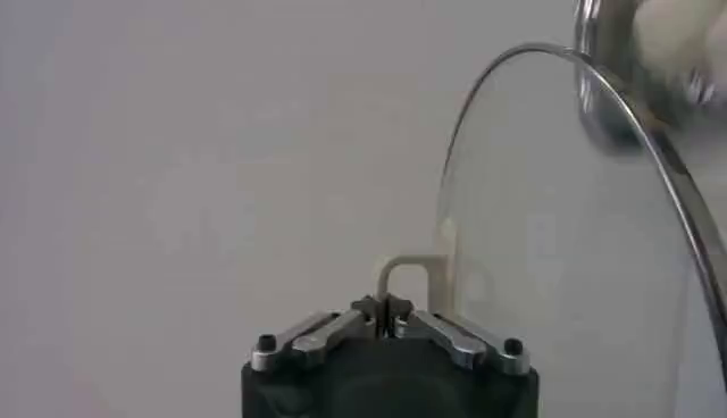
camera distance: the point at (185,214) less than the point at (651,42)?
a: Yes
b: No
b: No
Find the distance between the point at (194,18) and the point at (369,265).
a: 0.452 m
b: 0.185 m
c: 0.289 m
a: 0.452 m
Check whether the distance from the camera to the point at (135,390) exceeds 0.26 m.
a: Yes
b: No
a: Yes
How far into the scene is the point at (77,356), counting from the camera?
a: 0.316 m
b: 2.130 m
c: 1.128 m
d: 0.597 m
d: 0.597 m
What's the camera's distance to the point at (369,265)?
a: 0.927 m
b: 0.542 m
b: 0.542 m
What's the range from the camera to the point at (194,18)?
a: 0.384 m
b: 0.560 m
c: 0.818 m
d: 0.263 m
b: 0.560 m
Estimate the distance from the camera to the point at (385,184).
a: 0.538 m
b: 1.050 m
a: 0.538 m
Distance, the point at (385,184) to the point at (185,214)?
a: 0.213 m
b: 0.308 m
b: 0.308 m
